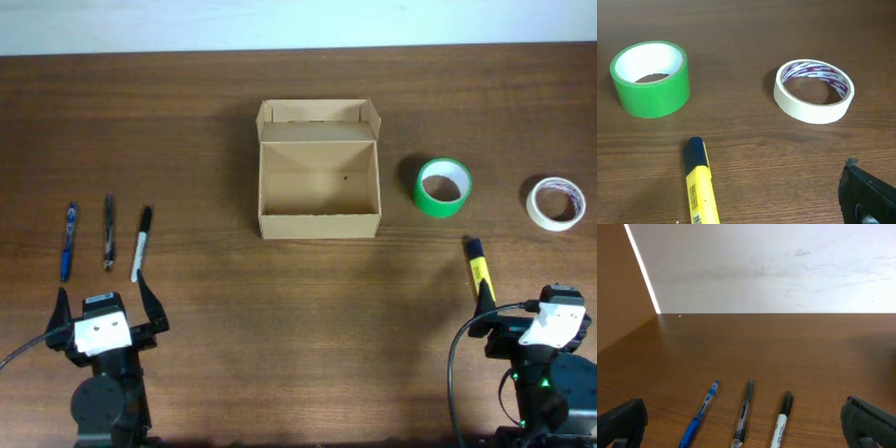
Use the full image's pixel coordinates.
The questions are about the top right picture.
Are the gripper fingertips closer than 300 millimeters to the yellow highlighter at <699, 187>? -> yes
